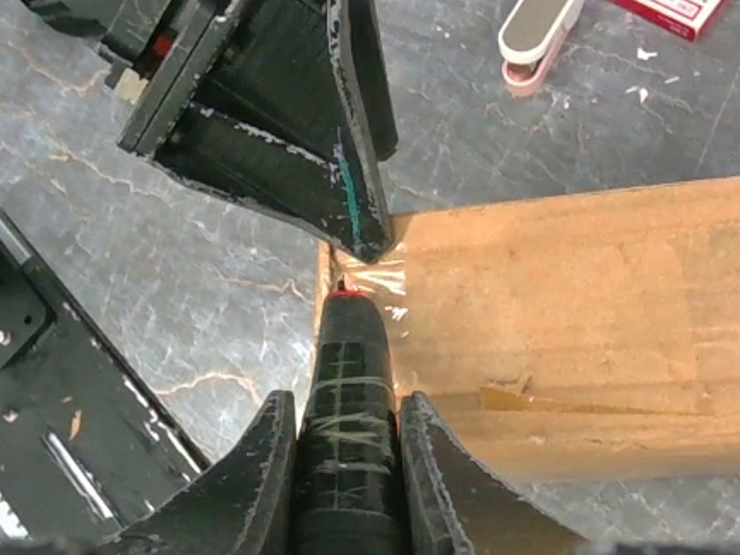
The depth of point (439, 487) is 9.3cm.
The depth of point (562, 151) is 43.3cm.
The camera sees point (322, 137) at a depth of 21.5cm.
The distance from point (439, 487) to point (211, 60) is 13.3cm.
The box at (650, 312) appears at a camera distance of 21.3cm.
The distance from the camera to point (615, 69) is 43.7cm.
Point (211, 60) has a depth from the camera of 18.7cm.
